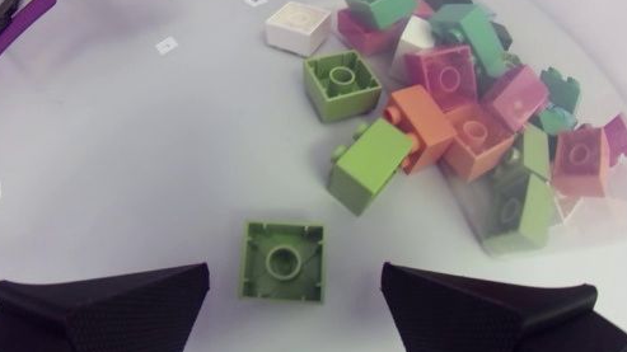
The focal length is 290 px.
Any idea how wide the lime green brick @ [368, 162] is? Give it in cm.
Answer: 2.4 centimeters.
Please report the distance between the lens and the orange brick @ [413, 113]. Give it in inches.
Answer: 4.7 inches.
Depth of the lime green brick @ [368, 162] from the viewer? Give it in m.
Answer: 0.111 meters.
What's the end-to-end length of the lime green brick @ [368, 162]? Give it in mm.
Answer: 40 millimeters.
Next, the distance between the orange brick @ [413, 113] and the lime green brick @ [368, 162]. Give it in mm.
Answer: 35 millimeters.
